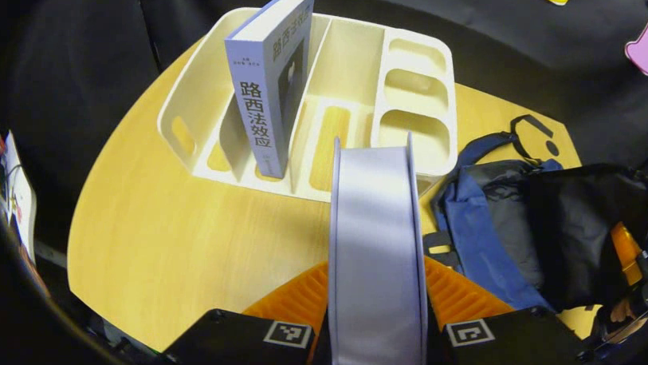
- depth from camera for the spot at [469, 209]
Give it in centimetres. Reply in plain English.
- In this image, the depth of the spot at [469, 209] is roughly 33 centimetres.
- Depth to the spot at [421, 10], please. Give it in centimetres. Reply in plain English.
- The spot at [421, 10] sits 35 centimetres from the camera.
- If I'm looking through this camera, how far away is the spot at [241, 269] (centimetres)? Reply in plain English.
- The depth of the spot at [241, 269] is 29 centimetres.
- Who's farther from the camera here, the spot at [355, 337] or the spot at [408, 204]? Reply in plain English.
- Of the spot at [355, 337] and the spot at [408, 204], the camera is farther from the spot at [408, 204].
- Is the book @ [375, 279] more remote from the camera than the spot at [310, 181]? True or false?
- false
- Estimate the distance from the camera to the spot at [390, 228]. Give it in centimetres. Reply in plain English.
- The z-distance from the camera to the spot at [390, 228] is 12 centimetres.
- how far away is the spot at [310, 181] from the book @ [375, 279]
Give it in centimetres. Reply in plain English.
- The spot at [310, 181] lies at a distance from the book @ [375, 279] of about 25 centimetres.
